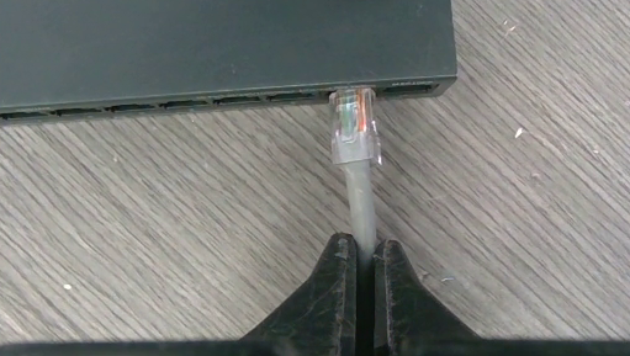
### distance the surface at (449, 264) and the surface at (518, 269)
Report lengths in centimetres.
2.1 cm.

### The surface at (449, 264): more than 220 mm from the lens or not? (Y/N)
N.

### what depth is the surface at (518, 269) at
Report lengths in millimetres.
154 mm.

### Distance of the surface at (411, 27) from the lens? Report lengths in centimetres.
13.4 cm.

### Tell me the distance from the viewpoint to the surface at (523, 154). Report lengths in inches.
6.2 in.

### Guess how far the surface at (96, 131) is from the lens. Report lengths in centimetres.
16.5 cm.

